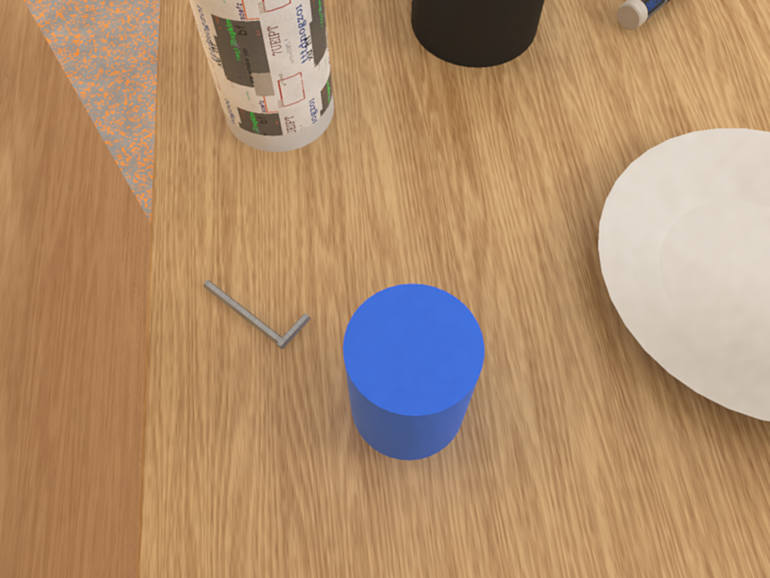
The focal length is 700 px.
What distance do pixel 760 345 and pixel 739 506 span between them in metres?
0.084

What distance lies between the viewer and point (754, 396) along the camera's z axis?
33.1cm

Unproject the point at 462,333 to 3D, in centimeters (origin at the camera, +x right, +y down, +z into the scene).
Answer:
(3.1, 1.8, 28.1)

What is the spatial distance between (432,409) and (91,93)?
53.61 inches

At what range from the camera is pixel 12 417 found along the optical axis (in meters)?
0.455

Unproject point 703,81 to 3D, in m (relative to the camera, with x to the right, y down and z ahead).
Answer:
(0.202, -0.131, 0.440)

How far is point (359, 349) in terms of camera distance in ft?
0.910

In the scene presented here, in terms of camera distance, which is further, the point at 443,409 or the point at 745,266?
the point at 745,266

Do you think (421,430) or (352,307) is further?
(352,307)

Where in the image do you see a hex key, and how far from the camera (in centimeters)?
(255, 320), 36.1 centimeters

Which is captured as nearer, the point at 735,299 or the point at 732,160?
the point at 735,299

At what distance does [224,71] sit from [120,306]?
1.299 feet

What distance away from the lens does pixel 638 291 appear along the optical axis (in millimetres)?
360

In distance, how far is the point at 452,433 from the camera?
32.2cm

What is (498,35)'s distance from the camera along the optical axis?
0.422 meters

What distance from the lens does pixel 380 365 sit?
0.274 meters

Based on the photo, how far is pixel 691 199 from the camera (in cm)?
39.3

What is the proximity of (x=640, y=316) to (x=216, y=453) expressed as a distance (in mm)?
220
